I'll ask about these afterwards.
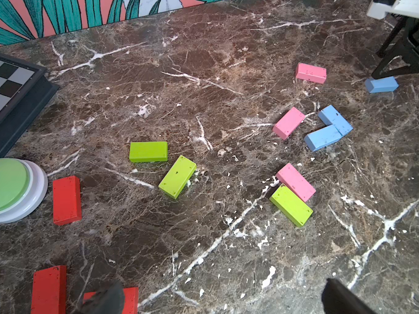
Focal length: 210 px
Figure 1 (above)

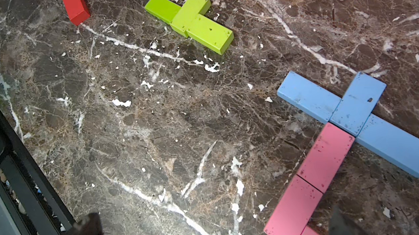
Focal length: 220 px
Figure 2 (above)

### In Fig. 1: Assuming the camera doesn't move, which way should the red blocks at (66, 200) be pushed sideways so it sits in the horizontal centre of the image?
Right

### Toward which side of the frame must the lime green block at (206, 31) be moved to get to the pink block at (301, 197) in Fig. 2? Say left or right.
Right

